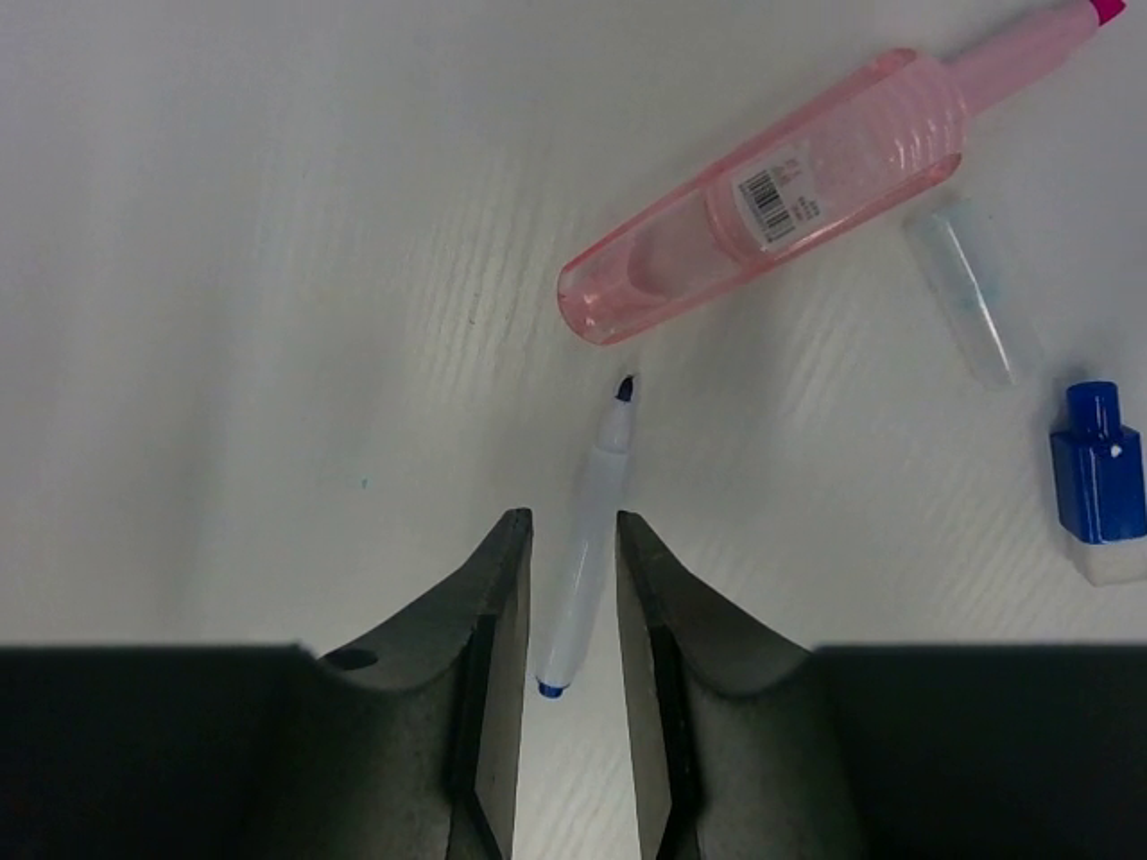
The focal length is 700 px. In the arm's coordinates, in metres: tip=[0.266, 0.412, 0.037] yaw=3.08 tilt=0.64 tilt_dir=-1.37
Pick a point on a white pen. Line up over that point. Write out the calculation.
White pen: at (586, 563)
Where the gripper would land: (593, 490)
Error right in the picture ~ -0.002 m
Error up in the picture ~ -0.020 m
Picture right, in the arm's axes = (cos(yaw), sin(yaw)) = (cos(3.08), sin(3.08)) = (-0.998, 0.062)
Picture up, in the arm's axes = (-sin(yaw), cos(yaw)) = (-0.062, -0.998)
Move = error right * picture right + error up * picture up = -0.002 * (-0.998, 0.062) + (-0.020) * (-0.062, -0.998) = (0.003, 0.020) m
Goal = tip + move = (0.266, 0.412) + (0.003, 0.020) = (0.269, 0.432) m
Length of the move = sqrt(0.003**2 + 0.020**2) = 0.02022 m
Lined up before moving (within 0.02 m)? 0.02022 >= 0.02, so no
